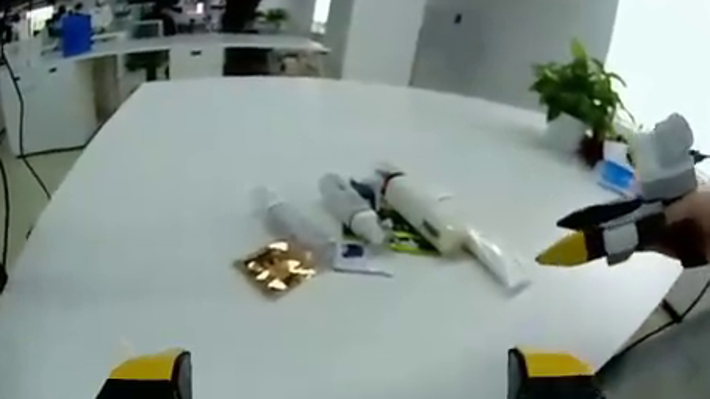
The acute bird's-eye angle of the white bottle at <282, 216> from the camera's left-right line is 42 deg.
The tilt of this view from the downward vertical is 60 deg.
